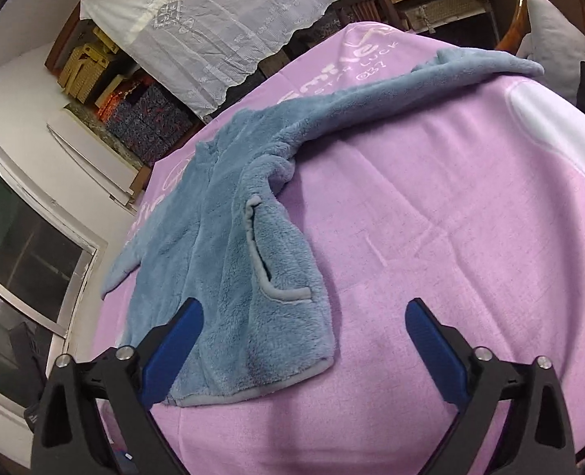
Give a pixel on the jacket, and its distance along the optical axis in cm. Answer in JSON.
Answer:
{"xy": [233, 274], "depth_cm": 17.6}

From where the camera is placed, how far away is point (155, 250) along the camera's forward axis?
35.5cm

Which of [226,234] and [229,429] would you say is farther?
[226,234]

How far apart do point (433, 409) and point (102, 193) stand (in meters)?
1.671

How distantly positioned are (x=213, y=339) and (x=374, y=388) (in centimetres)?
11.4

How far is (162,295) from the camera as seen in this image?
10.27 inches

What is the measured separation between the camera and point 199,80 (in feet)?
3.296

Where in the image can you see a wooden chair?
(522, 14)

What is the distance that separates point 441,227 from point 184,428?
9.60 inches

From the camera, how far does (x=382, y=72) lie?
0.274 meters

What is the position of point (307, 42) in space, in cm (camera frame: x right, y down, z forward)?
(6.3, -98.9, 99.3)

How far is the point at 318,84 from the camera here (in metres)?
0.374

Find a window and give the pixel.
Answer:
[23,249]

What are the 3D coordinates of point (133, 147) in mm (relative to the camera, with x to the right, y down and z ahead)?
(-1089, -598, 1382)

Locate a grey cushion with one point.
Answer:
[559,29]

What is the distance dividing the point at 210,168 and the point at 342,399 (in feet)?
1.218

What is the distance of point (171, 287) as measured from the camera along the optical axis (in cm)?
25.3

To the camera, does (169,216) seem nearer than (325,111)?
No

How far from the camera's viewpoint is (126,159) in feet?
4.466

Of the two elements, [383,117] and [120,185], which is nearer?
[383,117]

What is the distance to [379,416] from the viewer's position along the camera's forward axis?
0.310 feet
